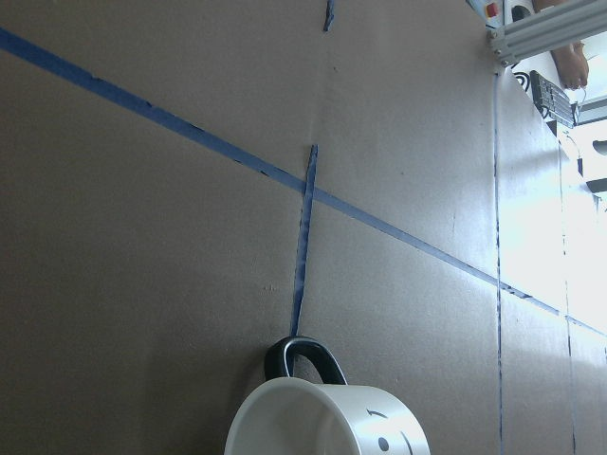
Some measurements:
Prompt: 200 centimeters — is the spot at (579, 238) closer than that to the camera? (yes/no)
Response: Yes

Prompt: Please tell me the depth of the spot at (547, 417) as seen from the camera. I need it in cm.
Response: Around 70.4 centimeters

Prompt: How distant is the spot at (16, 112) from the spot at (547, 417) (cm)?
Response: Around 80.9 centimeters

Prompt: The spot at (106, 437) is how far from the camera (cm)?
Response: Around 21.0 centimeters

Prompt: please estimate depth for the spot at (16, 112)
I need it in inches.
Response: Around 7.8 inches

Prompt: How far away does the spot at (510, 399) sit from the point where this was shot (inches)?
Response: Around 23.6 inches

